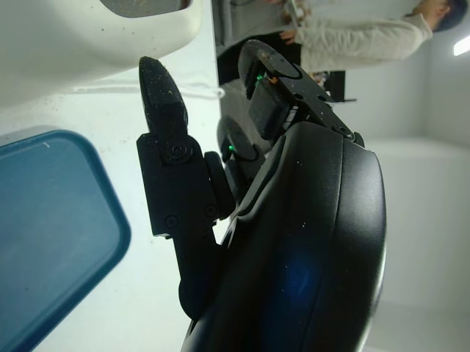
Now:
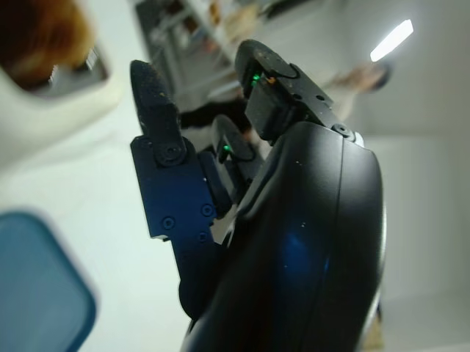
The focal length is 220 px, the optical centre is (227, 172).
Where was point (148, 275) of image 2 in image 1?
hidden
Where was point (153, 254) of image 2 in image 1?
hidden
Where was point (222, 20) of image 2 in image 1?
out of view
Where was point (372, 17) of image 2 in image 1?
out of view
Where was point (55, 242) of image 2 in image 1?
[100, 171]
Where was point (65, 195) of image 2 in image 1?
[115, 126]
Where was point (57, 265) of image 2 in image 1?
[100, 193]
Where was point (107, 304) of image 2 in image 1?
[137, 239]
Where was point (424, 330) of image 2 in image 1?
[410, 335]
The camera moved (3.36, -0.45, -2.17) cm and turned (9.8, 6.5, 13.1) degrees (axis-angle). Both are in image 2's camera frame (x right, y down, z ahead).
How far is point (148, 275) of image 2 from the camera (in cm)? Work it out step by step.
Same point in image 1: hidden, so can't triangulate
Depth ≈ 39.0 cm
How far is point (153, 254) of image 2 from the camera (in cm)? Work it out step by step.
Same point in image 1: hidden, so can't triangulate
Depth ≈ 41.6 cm
